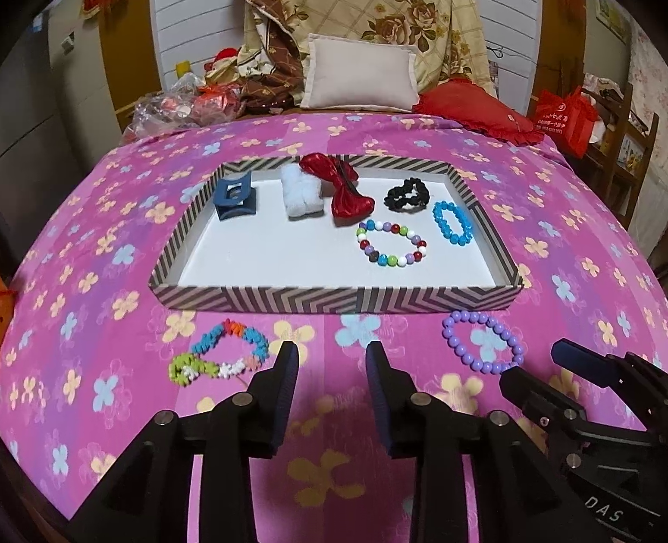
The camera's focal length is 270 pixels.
What's the camera depth reading for the zigzag-edged tray at (333, 300)? No need to be exact. Tell me briefly. Approximately 20 cm.
Would you say point (349, 70) is behind point (109, 286), depth-wise, from the camera's view? True or false? True
Please tell me the depth of point (442, 202) as seen from the camera. No need to be exact. Answer in a sentence. Point (442, 202) sits about 31 cm away.
